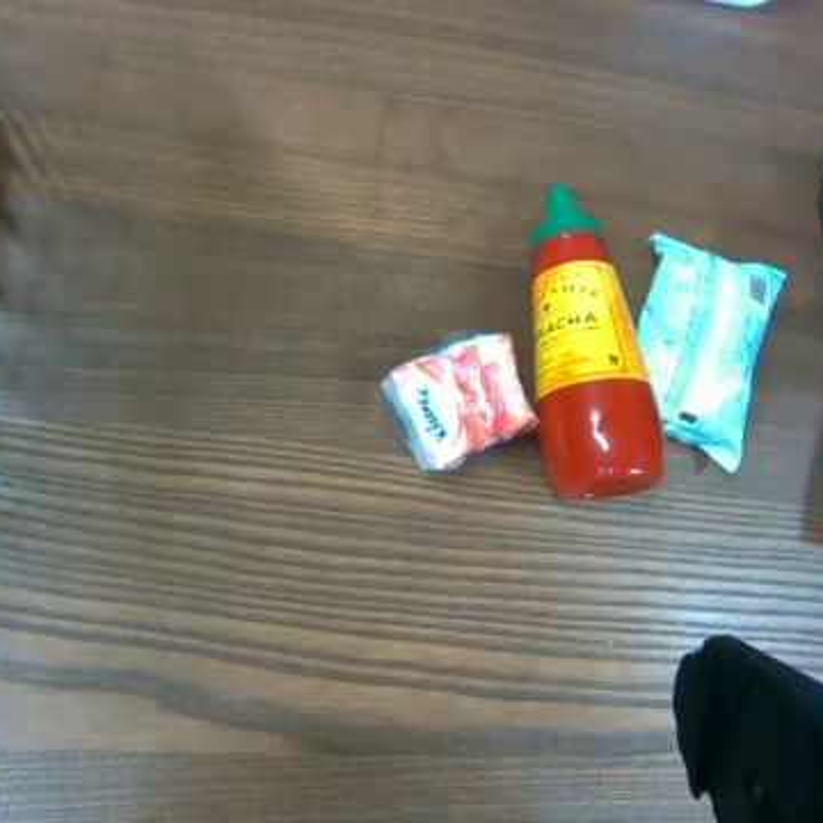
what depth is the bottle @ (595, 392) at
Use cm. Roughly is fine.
36 cm
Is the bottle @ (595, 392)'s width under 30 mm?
Nope
